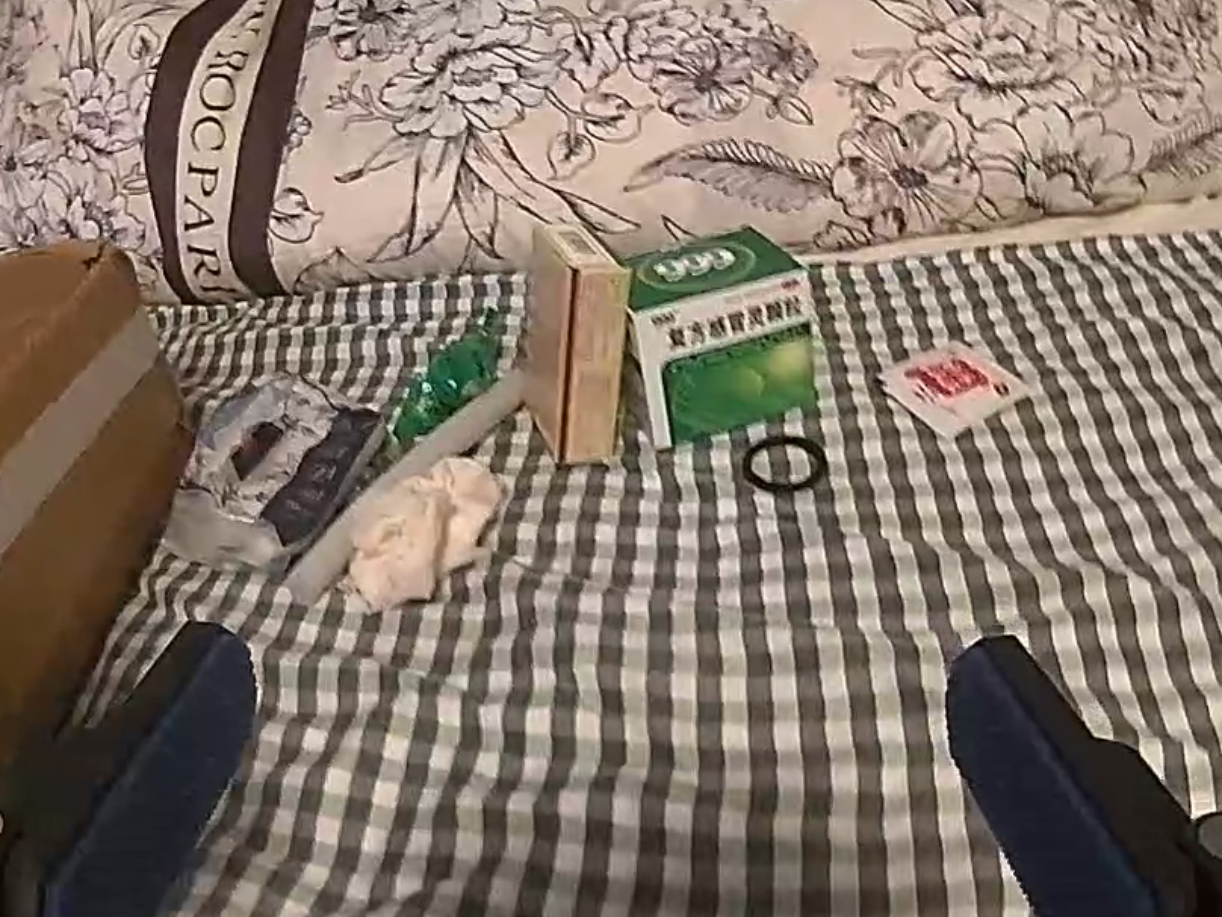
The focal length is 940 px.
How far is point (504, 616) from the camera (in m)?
0.379
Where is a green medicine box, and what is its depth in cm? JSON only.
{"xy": [725, 329], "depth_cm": 44.4}
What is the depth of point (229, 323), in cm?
65.5
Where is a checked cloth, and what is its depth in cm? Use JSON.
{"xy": [756, 722], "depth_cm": 31.7}
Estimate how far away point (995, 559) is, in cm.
36.0
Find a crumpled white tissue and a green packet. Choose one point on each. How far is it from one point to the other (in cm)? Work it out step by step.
Crumpled white tissue: at (425, 527), depth ≈ 39.5 cm
Green packet: at (445, 383), depth ≈ 50.2 cm
Gap in the image plane ≈ 6.2 cm
Depth gap = 50.2 - 39.5 = 10.7 cm
Straight-line distance = √(gap in the image plane² + depth gap²) = √(6.2² + 10.7²) = 12.4 cm
